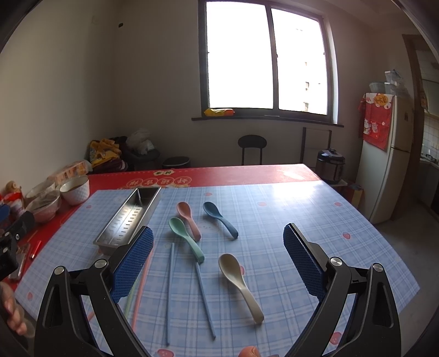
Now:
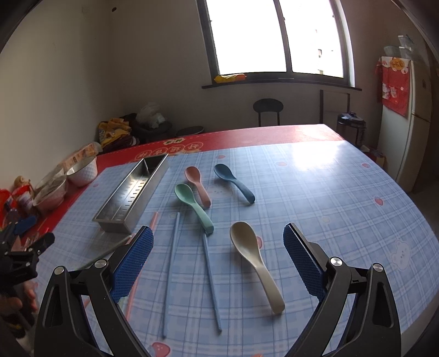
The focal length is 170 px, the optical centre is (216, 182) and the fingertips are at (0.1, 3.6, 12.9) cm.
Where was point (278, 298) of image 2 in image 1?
[259, 312]
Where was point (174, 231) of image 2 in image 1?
[170, 259]
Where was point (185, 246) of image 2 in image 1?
[180, 272]
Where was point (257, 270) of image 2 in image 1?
[241, 291]
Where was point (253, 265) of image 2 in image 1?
[238, 287]
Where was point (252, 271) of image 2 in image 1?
[237, 292]
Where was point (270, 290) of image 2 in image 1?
[252, 306]
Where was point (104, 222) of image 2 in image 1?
[103, 245]
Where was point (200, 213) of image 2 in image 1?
[192, 245]
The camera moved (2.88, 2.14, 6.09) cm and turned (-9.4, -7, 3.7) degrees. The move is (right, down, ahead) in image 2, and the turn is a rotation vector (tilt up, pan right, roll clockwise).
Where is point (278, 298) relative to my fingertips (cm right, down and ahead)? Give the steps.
In image 1: (259, 312)
Lens distortion: too large to triangulate
Depth ≈ 15.1 cm
Right of the camera ≈ 7.1 cm
Down from the camera ≈ 13.3 cm
Offset = (right, down, depth) - fingertips = (7.1, 13.3, 15.1) - (0.1, 3.6, 12.9) = (7.0, 9.7, 2.2) cm
If I closed now, would that point be between the fingertips? no
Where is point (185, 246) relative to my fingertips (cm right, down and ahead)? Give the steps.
In image 1: (180, 272)
Lens distortion: large, but it mostly cancels out here
Corrected for the turn = (180, 272) rotated by (9.4, 7, -3.7) degrees = (207, 239)
Shift in x = 207 - 185 = 22 px
Pixels from centre = 207 - 216 = -9 px
Depth = (focal length × move right - pixels from centre × move ahead) / shift = (170 × 2.88 - (-9) × 6.09) / 22 = (489.6 - (-54.81)) / 22 = 544.41 / 22 = 24.7 cm
Right of the camera ≈ -4.9 cm
Down from the camera ≈ 9.9 cm
Offset = (right, down, depth) - fingertips = (-4.9, 9.9, 24.7) - (0.1, 3.6, 12.9) = (-5.0, 6.3, 11.8) cm
If I closed now, would that point be between the fingertips? no
